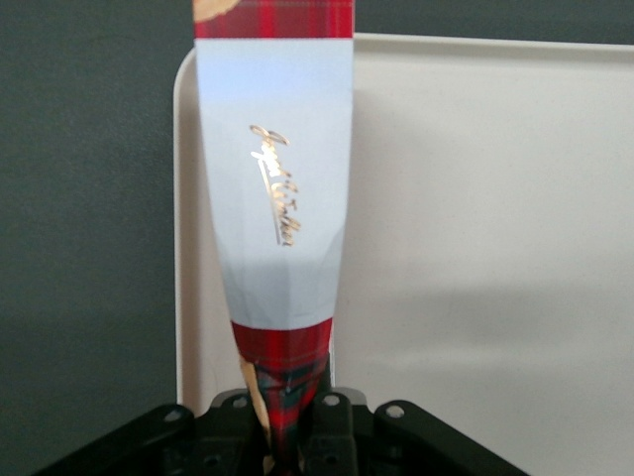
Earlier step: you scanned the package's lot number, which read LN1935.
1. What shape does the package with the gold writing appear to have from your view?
It looks long and tapered, getting narrower toward the bottom of the picture.
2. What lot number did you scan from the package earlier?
The lot number I scanned was LN1935.
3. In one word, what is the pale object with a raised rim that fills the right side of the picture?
Tray
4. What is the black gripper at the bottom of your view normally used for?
Grasping and holding objects
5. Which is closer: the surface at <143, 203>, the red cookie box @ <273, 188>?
the red cookie box @ <273, 188>
